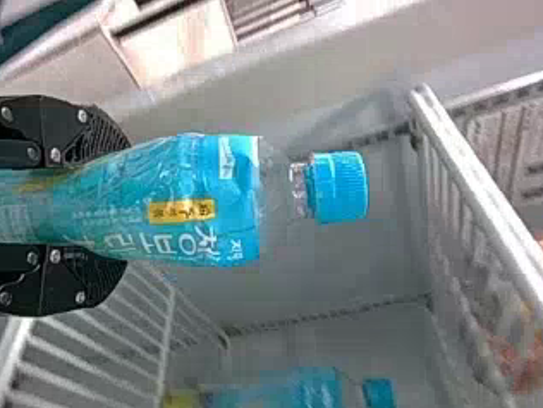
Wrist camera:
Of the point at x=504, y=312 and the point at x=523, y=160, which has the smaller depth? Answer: That's the point at x=504, y=312.
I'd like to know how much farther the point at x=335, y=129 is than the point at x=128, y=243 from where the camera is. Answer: 16.6 centimetres more distance.
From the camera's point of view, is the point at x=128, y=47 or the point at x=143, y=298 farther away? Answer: My answer is the point at x=128, y=47.
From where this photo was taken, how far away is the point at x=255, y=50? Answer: The depth is 26.1 centimetres.
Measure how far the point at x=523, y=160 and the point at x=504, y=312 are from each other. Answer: Looks like 17.8 centimetres.
